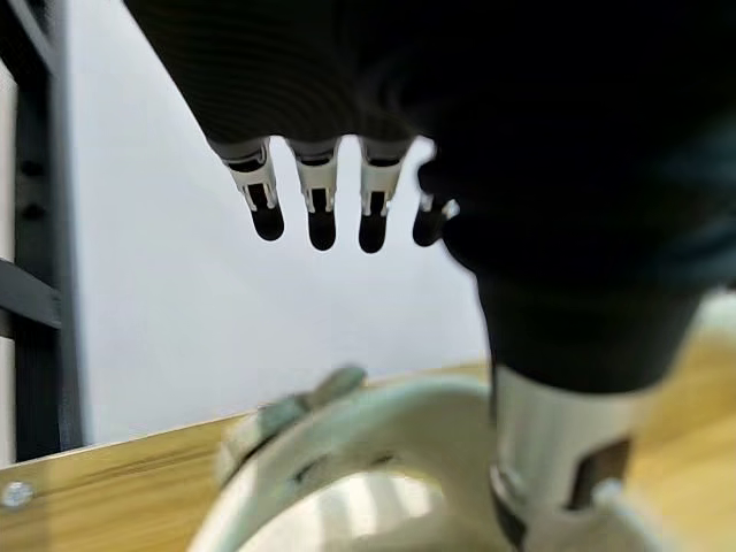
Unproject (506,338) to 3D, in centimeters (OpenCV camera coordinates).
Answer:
(2.4, 0.8, 6.8)

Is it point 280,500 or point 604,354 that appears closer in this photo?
point 604,354

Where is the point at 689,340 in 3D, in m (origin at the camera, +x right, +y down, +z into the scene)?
(0.168, 0.023, 0.193)

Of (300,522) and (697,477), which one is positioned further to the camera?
(697,477)

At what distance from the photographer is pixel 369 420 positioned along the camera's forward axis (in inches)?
5.04

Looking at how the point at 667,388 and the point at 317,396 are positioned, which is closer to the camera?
the point at 317,396

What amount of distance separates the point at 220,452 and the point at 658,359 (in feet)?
0.466

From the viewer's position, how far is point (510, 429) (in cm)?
8.1

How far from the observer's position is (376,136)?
0.081 meters

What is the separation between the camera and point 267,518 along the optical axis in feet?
0.409

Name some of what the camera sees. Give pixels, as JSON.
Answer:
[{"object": "slipper", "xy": [368, 454]}]

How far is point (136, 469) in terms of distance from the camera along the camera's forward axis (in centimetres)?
13.3

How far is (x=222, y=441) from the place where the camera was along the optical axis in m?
0.140

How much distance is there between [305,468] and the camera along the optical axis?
0.413ft

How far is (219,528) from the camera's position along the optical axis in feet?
0.365

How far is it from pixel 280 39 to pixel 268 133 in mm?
27

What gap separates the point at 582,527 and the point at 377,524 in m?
0.069
